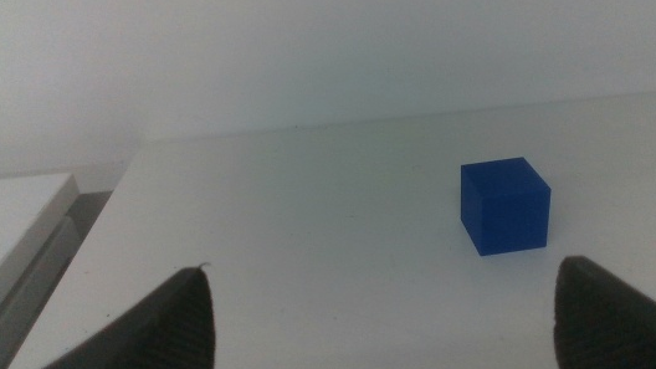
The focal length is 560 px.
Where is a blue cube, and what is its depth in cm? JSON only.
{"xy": [505, 215], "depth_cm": 39.4}
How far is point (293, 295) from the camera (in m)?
0.392
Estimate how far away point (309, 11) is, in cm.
57.8
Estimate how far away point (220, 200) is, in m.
0.511
